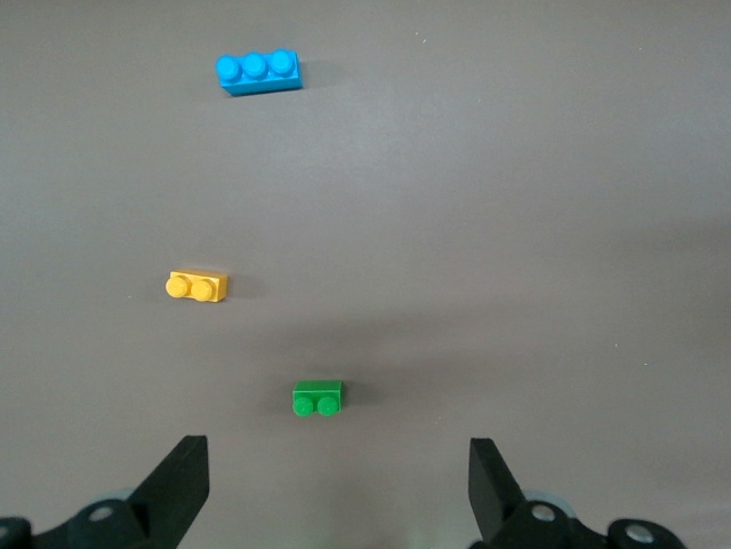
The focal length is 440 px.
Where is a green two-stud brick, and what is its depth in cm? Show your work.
Location: (311, 395)
Edges: (292, 399), (342, 399)
Size in pixels = 342 − 292 = 50 px
Real size ≈ 6.4 cm
Depth = focal length × real size ÷ size in pixels = 440 × 6.4 ÷ 50 = 56.3 cm
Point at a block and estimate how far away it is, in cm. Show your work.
Location: (255, 73)
Edges: (218, 77), (298, 67)
Size in pixels = √((298 − 218)² + (77 − 67)²) = 81 px
Real size ≈ 9.5 cm
Depth = focal length × real size ÷ size in pixels = 440 × 9.5 ÷ 81 = 51.6 cm
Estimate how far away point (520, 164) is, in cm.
57.7
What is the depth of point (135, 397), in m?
0.62
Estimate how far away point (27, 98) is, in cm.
56.3
